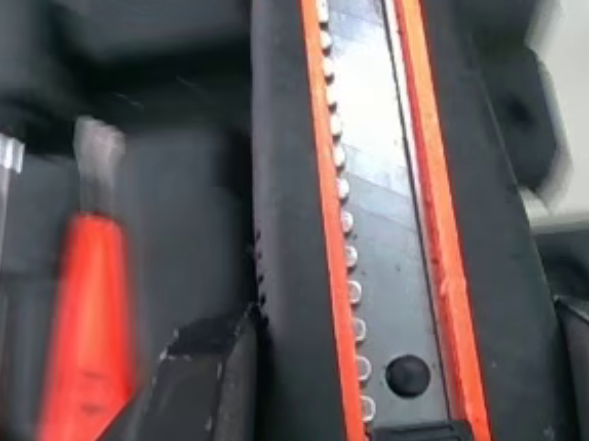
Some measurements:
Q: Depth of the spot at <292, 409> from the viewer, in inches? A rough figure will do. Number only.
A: 3
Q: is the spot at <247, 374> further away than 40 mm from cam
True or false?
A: True
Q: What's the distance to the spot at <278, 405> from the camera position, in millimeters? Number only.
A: 89
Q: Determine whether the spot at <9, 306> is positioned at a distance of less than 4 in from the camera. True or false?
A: False
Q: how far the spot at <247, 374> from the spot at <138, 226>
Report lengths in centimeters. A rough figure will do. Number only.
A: 5
